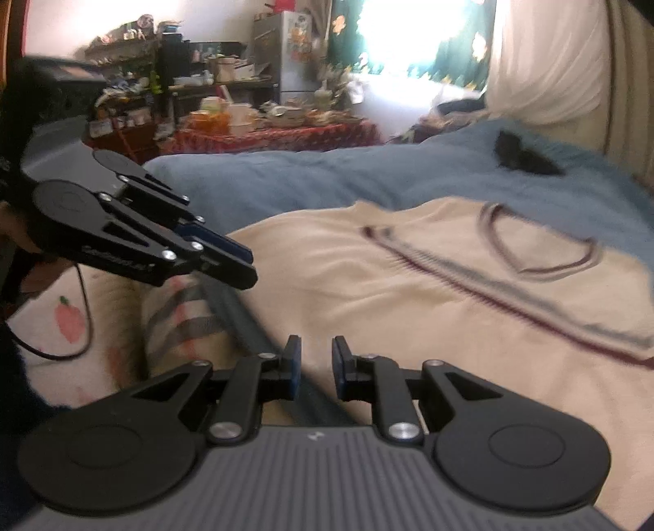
How far is it from the blue bed at (327, 179) over to the cream vest at (409, 286)? -> The distance is about 0.277m.
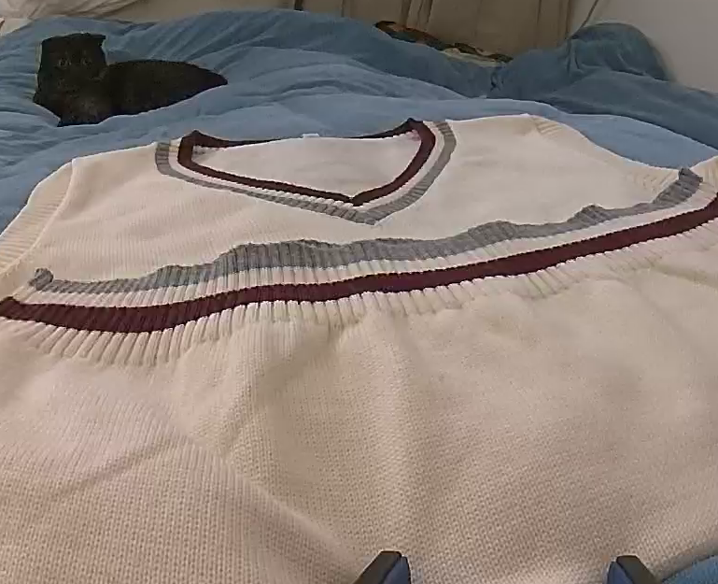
How far is it from pixel (673, 320) over to pixel (441, 350)? -> The distance is about 0.079m.
